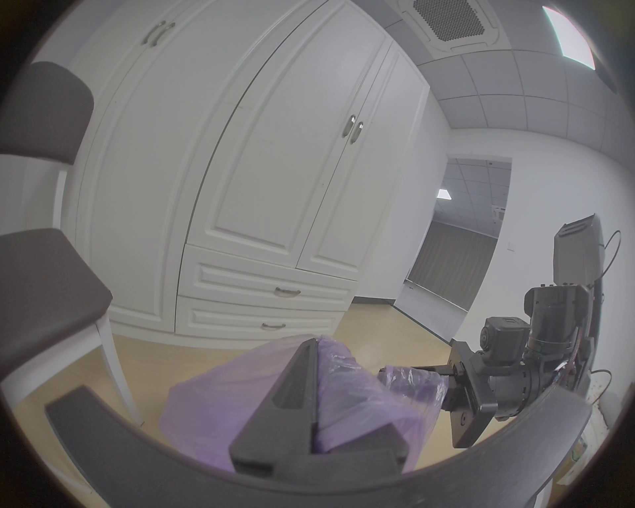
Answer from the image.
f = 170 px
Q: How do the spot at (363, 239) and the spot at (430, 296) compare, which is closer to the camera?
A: the spot at (363, 239)
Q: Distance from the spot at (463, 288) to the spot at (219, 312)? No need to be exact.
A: 7.1 m
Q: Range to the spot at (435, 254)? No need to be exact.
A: 6.0 m
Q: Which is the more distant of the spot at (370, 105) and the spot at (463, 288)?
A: the spot at (463, 288)
